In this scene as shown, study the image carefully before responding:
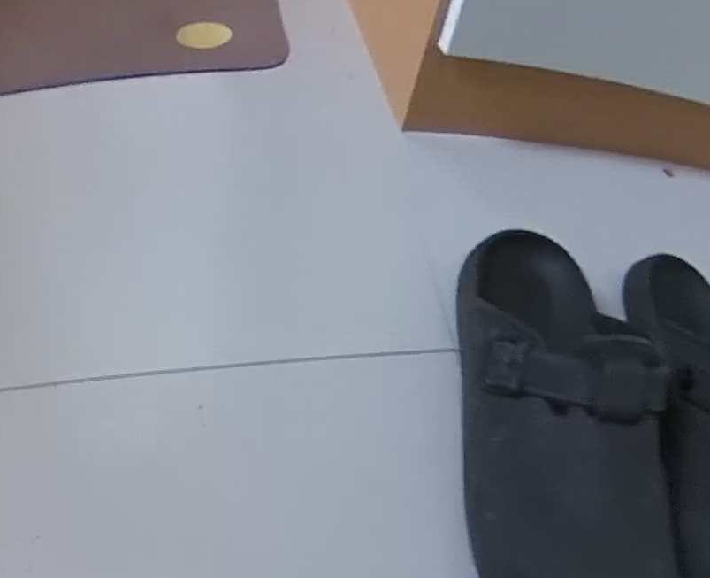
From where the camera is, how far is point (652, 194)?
601mm

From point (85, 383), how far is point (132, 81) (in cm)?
32.0

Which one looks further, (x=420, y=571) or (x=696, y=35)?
(x=696, y=35)

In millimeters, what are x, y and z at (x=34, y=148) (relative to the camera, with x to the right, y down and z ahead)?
(-264, -131, 499)

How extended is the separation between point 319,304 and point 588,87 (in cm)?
32.1

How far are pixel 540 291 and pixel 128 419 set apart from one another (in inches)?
11.01

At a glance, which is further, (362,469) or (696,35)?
(696,35)

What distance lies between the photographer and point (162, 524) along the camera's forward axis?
0.330m

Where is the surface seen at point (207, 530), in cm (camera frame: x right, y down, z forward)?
(-8.1, 12.9, 33.2)

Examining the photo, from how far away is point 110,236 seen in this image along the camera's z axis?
44.9cm

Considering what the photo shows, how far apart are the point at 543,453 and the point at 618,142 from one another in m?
0.404

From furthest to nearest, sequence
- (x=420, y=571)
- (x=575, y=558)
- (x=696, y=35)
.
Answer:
(x=696, y=35) > (x=420, y=571) > (x=575, y=558)

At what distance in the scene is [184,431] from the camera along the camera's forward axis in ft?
1.202

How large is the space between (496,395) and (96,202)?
1.053 ft

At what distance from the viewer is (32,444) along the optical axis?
1.130 feet

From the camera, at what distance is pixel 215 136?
530mm

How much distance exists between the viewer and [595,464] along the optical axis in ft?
1.040

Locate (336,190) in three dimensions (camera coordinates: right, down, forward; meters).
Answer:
(-0.014, -0.078, 0.511)

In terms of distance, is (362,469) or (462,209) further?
(462,209)

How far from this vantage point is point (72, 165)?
1.608 feet

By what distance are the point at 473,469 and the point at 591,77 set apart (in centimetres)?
37.6

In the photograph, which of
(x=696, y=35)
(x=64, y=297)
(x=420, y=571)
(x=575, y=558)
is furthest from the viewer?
(x=696, y=35)

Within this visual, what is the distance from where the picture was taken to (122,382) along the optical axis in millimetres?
379
